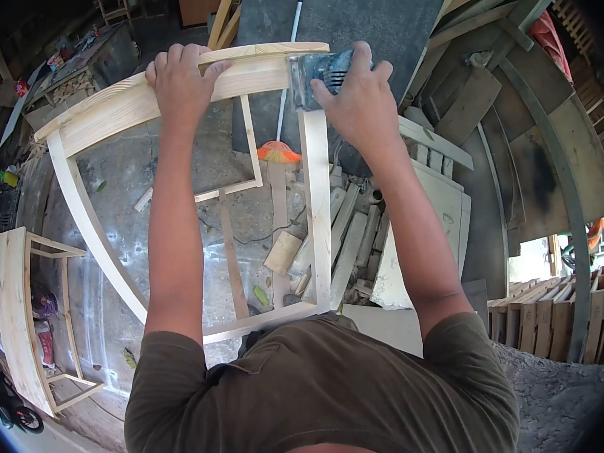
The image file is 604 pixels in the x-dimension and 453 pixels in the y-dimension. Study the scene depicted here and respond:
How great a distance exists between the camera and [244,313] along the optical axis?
2.218ft

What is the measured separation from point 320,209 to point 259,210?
1.104m

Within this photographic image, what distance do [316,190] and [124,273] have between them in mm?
492

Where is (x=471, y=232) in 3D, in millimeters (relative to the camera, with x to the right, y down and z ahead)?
(1030, 37, 1129)

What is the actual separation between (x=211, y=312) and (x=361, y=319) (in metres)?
0.938

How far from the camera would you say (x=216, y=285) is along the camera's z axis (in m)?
1.384

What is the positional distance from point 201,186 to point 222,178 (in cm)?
17.1

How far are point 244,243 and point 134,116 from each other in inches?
47.37

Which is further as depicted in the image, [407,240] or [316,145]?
[316,145]

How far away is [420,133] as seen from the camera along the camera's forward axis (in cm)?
111.4

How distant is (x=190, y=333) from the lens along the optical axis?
260mm

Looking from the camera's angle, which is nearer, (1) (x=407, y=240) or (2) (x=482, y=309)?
(1) (x=407, y=240)

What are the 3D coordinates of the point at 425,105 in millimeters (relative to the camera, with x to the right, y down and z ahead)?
(1141, -1100, 1690)

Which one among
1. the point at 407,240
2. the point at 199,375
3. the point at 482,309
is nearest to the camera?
the point at 199,375

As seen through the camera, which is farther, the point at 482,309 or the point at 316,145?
the point at 482,309

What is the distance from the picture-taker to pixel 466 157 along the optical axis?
1217 millimetres

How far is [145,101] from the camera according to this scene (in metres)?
0.268

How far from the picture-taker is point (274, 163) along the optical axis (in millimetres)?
1630

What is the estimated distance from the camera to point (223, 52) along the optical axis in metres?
0.266

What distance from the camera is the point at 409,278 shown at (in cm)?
30.9

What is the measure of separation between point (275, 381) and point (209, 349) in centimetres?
133.7

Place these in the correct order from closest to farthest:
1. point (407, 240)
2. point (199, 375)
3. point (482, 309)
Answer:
1. point (199, 375)
2. point (407, 240)
3. point (482, 309)

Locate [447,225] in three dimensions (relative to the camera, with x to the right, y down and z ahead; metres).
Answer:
(0.805, -0.005, 1.098)
